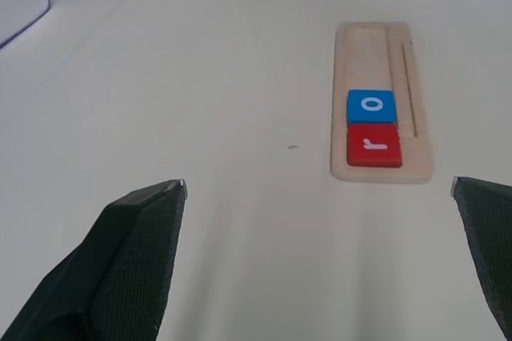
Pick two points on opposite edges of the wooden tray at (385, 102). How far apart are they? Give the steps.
True span ≈ 5.7 cm
Edges: (333, 102), (422, 102)
Span in pixels = 422 - 333 = 89 px
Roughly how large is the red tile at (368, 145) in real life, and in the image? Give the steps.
True span ≈ 3.0 cm
Edges: (347, 145), (400, 145)
Span in pixels = 400 - 347 = 53 px
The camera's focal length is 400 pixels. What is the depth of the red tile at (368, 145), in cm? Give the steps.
Depth = focal length · true span / span in pixels = 400 · 3.0 / 53 = 22.6 cm
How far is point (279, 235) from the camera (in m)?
0.203
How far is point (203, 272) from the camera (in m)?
0.193
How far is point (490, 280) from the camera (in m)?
0.085
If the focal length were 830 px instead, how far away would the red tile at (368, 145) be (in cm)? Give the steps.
Depth = focal length · true span / span in pixels = 830 · 3.0 / 53 = 47.0 cm
